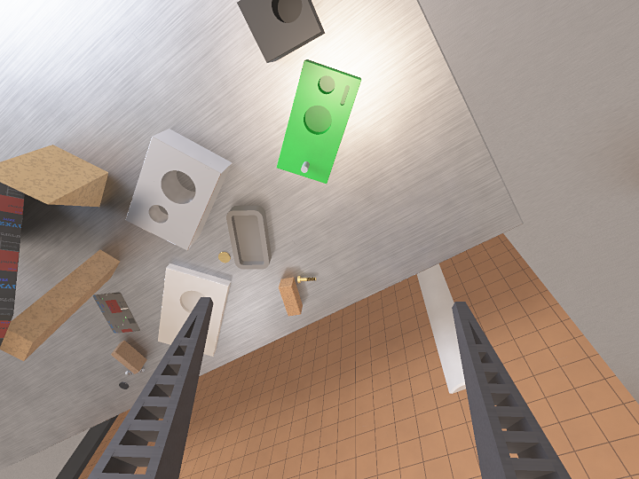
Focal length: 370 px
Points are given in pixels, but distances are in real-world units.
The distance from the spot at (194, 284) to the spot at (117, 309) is 17.2 cm.
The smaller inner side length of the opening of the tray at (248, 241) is 3.8 cm.
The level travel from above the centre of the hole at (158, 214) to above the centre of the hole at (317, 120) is 24.7 cm.
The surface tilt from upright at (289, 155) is 90 deg.
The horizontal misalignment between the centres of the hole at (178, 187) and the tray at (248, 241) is 11.8 cm.
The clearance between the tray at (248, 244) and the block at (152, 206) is 2.5 cm.
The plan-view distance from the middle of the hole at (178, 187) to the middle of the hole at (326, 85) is 22.6 cm.
